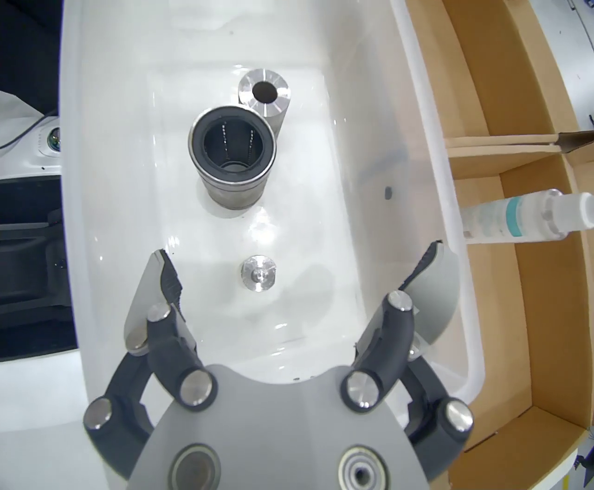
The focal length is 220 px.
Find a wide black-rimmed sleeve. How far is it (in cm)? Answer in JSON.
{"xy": [232, 156], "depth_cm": 18.0}
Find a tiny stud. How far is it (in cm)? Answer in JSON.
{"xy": [258, 272], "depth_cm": 19.3}
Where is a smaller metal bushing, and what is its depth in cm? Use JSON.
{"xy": [264, 100], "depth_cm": 15.9}
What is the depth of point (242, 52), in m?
0.192
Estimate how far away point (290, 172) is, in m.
0.208
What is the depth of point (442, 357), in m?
0.134
